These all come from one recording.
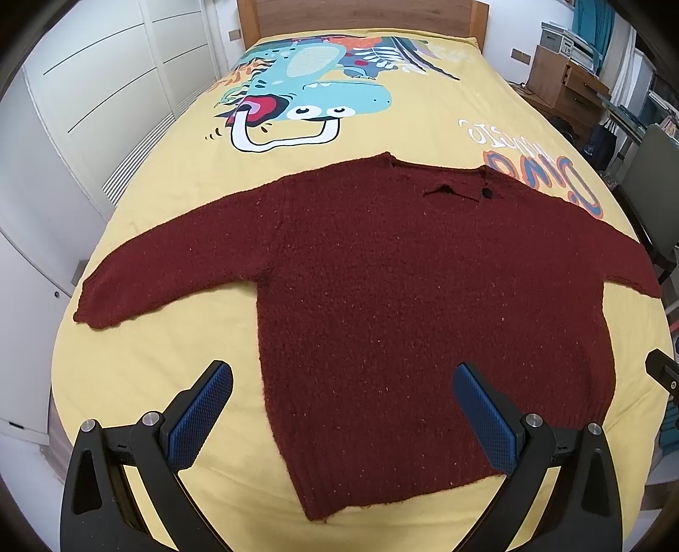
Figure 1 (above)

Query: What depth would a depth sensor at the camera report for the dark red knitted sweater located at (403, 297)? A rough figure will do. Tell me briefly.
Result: 28 centimeters.
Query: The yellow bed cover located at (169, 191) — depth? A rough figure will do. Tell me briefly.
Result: 42 centimeters or so.
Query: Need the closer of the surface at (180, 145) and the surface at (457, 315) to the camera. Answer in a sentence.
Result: The surface at (457, 315) is nearer.
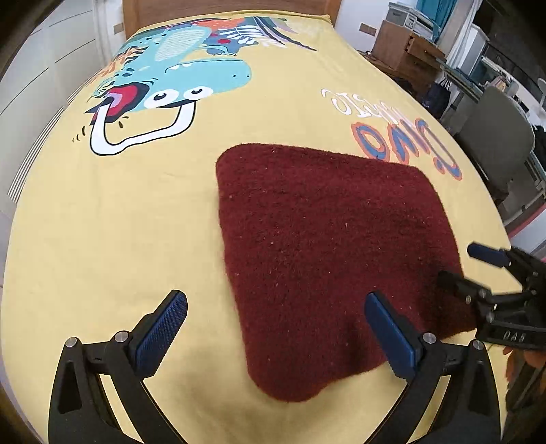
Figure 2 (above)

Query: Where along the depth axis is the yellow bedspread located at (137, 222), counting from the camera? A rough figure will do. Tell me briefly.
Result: Maybe 22 centimeters.
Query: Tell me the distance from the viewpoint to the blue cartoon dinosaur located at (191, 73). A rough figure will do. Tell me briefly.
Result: Roughly 42 centimeters.
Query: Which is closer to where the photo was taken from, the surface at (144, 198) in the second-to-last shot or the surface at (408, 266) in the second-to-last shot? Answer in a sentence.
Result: The surface at (408, 266) in the second-to-last shot is in front.
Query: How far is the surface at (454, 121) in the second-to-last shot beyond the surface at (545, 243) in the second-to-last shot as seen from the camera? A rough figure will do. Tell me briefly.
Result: Estimated 20 centimeters.
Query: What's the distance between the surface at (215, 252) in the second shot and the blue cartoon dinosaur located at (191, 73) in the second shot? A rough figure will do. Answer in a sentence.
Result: They're about 52 centimeters apart.
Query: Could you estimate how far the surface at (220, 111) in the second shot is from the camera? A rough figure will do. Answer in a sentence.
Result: The depth is 34 centimeters.
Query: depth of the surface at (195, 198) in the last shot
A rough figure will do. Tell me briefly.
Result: Looks like 25 centimeters.
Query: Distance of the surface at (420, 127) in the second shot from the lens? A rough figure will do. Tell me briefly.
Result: Around 45 centimeters.
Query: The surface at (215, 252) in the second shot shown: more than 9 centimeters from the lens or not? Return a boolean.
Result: true
